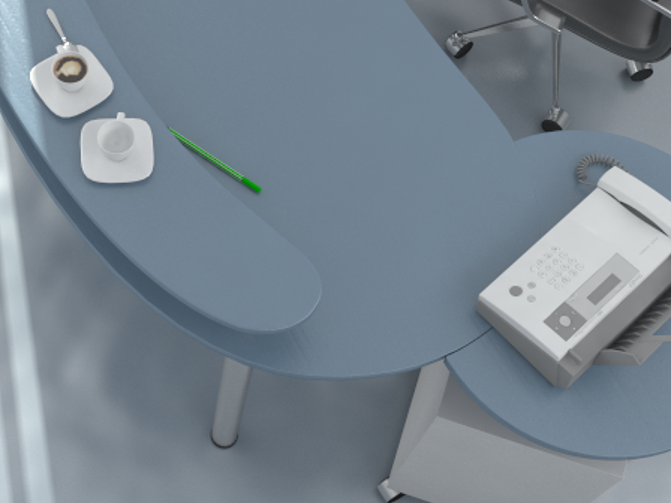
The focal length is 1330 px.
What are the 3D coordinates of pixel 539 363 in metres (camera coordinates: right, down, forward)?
(0.34, 0.19, 2.26)

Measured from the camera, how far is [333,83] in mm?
2463

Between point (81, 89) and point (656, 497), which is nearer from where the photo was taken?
point (81, 89)

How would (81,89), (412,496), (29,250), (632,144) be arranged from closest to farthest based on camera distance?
(81,89) < (632,144) < (412,496) < (29,250)

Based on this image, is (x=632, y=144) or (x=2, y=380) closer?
(x=632, y=144)

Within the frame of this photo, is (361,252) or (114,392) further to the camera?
(114,392)

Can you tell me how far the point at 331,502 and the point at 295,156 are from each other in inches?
35.3

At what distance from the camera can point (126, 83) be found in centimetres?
225

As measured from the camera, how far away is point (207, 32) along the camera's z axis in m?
2.47

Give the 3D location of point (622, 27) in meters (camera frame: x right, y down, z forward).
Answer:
(0.64, -0.50, 3.04)

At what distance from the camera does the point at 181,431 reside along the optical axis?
2.93 m

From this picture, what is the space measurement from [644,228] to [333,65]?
634 mm

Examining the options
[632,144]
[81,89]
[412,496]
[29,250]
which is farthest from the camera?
[29,250]

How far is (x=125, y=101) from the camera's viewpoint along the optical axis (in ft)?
7.32

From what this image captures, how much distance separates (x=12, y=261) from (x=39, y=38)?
91 cm

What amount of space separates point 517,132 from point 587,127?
0.18 meters

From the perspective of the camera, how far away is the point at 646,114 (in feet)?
11.3

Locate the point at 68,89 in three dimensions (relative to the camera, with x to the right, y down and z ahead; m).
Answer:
(-0.44, -0.27, 2.19)

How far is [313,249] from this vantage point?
232 centimetres

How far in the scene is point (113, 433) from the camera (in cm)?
291

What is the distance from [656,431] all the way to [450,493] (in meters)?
0.62

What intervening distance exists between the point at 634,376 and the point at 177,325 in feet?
2.58

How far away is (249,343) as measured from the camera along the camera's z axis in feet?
7.34
